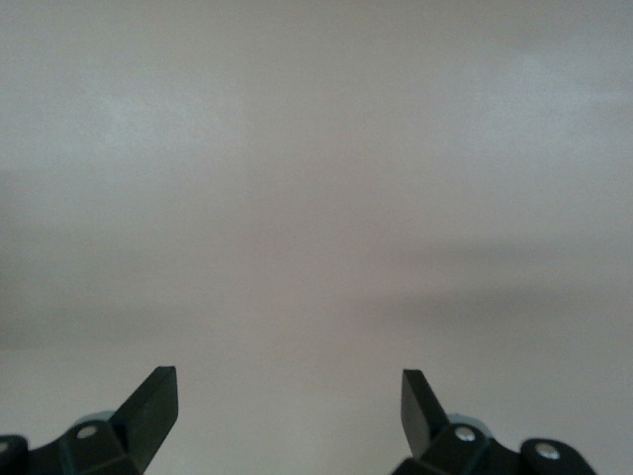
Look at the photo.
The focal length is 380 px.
Assess if the spot at (140, 39) is at a larger distance from the camera than the spot at (33, 337). Return a boolean. Answer: false
Assess if the spot at (321, 100) is at a larger distance from the camera than the spot at (287, 453). Return a boolean. Answer: false
Check: the spot at (280, 260) nearer than 95cm to camera? Return a boolean. Answer: true
Give me the range from the camera to the spot at (127, 328). Answer in cm. Tell me briefly. Answer: Estimated at 53.2cm.
